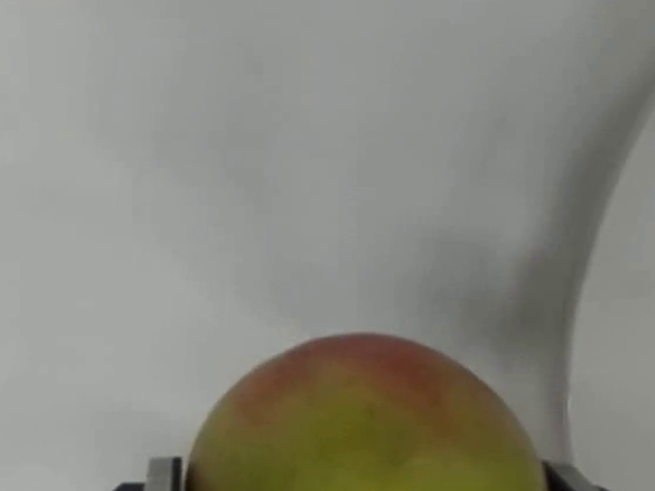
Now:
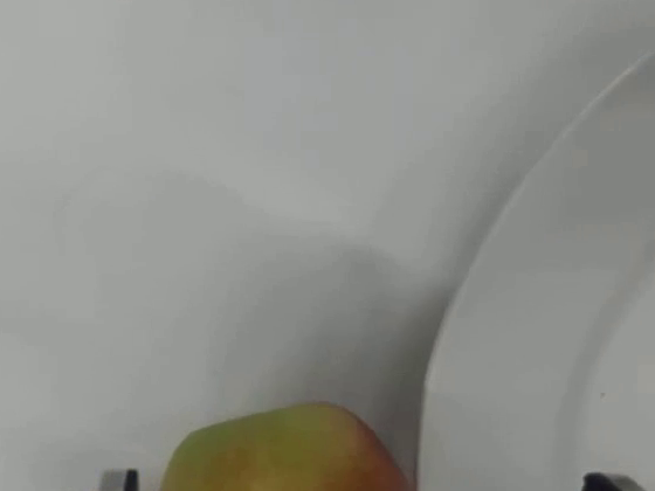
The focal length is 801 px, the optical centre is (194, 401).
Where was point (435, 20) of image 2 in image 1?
out of view
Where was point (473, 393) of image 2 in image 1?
[610, 314]
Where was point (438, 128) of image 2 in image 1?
[540, 34]
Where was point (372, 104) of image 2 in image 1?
[468, 19]
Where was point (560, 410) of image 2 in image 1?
out of view
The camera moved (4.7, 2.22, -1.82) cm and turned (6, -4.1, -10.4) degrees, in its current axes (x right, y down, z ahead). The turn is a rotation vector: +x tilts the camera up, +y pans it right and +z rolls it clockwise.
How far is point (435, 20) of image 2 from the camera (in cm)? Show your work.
Same point in image 1: out of view, so can't triangulate
Depth: about 21.0 cm
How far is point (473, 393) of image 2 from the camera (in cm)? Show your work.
Same point in image 1: (610, 314)
Lens distortion: small
Without the rotation = (610, 314) rotated by (-6, 4.1, 10.4) degrees = (687, 481)
Shift in x = 687 - 473 = 214 px
Pixels from centre = 687 - 194 = 493 px
Depth = (focal length * move right - pixels from centre * move ahead) / shift = (801 * 4.7 - 493 * (-1.82)) / 214 = (3764.7 - (-897.26)) / 214 = 4661.96 / 214 = 21.8 cm
